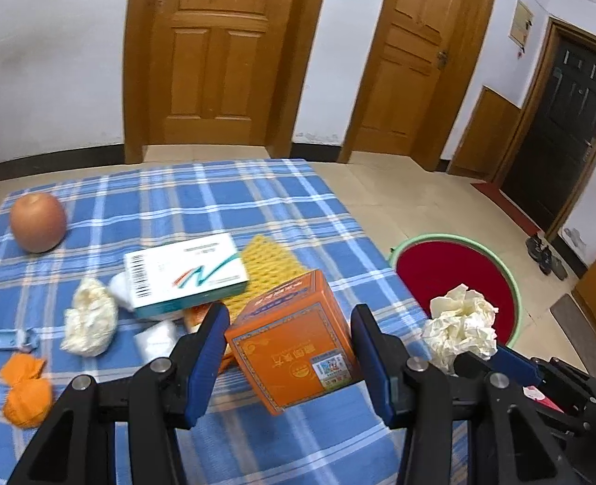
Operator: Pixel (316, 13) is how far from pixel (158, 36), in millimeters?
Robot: A straight line from pixel (158, 36) to pixel (316, 13) would be 868 millimeters long.
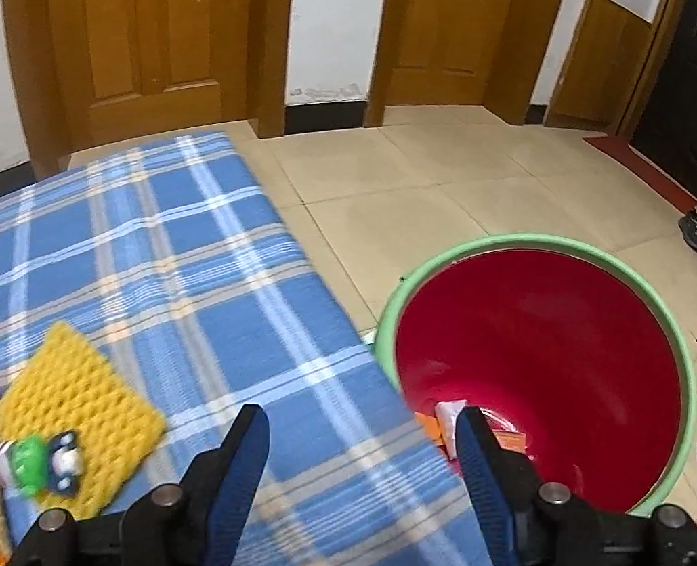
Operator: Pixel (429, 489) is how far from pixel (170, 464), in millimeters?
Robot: A straight line from pixel (170, 464) to pixel (429, 489) would be 111 millimeters long.
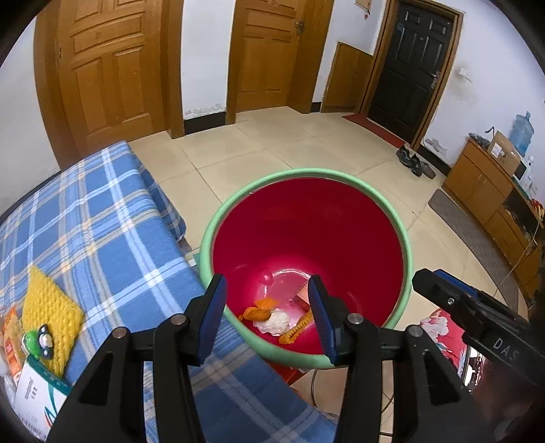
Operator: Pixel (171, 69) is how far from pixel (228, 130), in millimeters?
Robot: A straight line from pixel (228, 130) to pixel (171, 69) would be 673 millimeters long.
